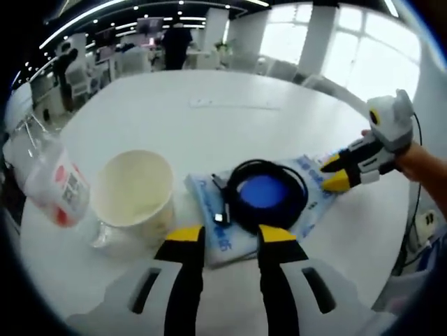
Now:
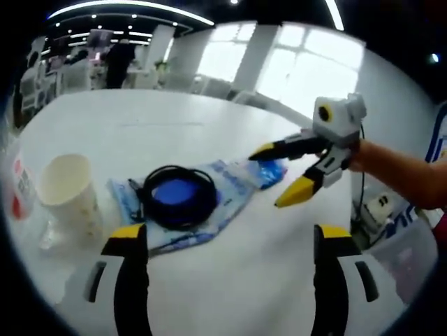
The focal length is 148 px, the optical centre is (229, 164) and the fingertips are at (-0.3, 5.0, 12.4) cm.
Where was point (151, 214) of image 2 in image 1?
[236, 217]
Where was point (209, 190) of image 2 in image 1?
[299, 192]
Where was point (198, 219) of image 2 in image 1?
[287, 225]
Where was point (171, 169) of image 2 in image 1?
[257, 164]
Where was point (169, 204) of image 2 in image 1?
[259, 208]
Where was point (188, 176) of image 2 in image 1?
[277, 172]
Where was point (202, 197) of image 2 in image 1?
[293, 199]
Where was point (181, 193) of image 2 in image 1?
[271, 193]
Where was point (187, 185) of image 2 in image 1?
[276, 183]
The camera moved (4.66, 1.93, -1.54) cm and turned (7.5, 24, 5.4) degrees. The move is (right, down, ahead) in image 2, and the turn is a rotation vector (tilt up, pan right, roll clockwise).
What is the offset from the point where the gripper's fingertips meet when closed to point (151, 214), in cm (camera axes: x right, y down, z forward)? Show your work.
Same point in image 1: (236, 217)
Lens distortion: too large to triangulate
Depth by eye ~ 15.1 cm
Right of the camera ~ -9.3 cm
Down from the camera ~ 5.9 cm
From the fingertips = (right, down, depth) - fingertips = (-9.3, 5.9, 15.1) - (-0.3, 5.0, 12.4) = (-9.0, 0.9, 2.7) cm
Between the fingers? no
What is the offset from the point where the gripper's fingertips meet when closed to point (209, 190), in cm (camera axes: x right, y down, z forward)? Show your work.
Same point in image 1: (299, 192)
Lens distortion: too large to triangulate
Depth by eye ~ 21.5 cm
Right of the camera = (x - centre x) * depth / focal length = (209 - 229) * 21.5 / 148 = -2.9 cm
Down from the camera = (y - centre y) * depth / focal length = (190 - 164) * 21.5 / 148 = 3.8 cm
From the fingertips = (right, down, depth) - fingertips = (-2.9, 3.8, 21.5) - (-0.3, 5.0, 12.4) = (-2.6, -1.2, 9.1) cm
Between the fingers? no
